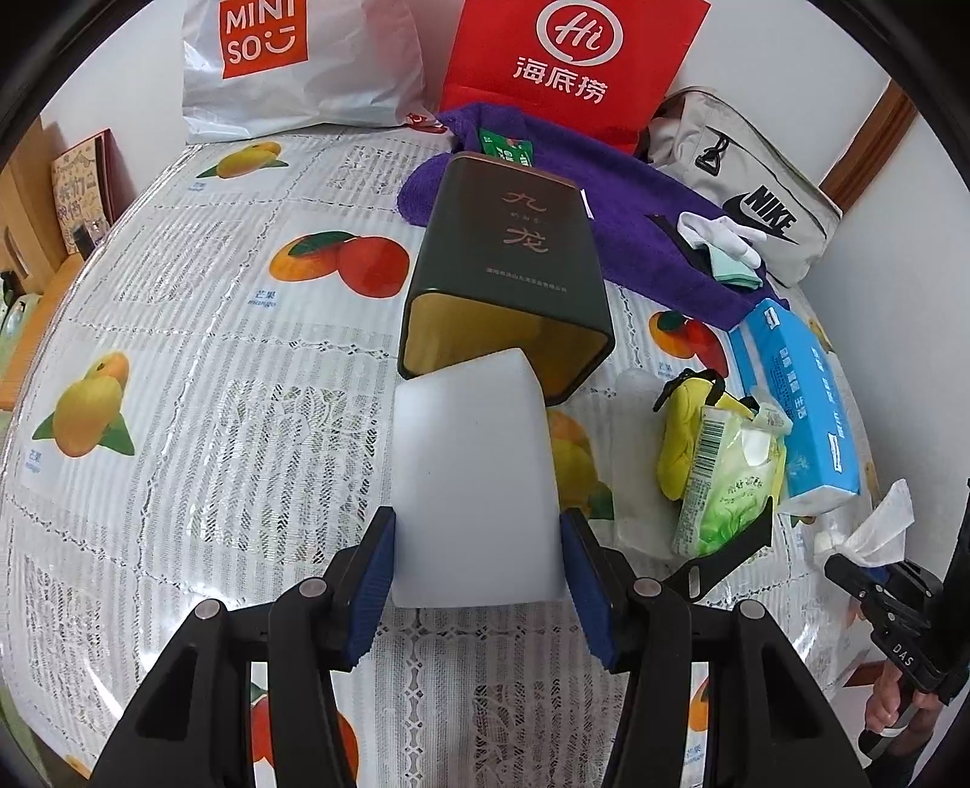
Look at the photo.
> To tow the white foam block @ column 473, row 477 over to the yellow pouch, which way should the robot drag it, left or right? Format: JSON
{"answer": "right"}
> If the blue tissue pack were in the middle of the frame, which direction, right or left, would the camera turn to put the white foam block @ column 473, row 477 there instead? Format: JSON
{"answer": "left"}
> Which of the yellow pouch or the white foam block @ column 473, row 477 could the wrist camera touch with a shorter straight move? Format: JSON
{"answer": "the white foam block"}
> Does the left half of the photo contain less or more of the yellow pouch than the right half? Format: JSON
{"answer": "less"}
> Does the yellow pouch fail to be farther from the lens than the white foam block @ column 473, row 477? Format: JSON
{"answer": "no"}
> Should a planner that only sees the right half of the picture be able to grasp the blue tissue pack? Format: JSON
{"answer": "yes"}
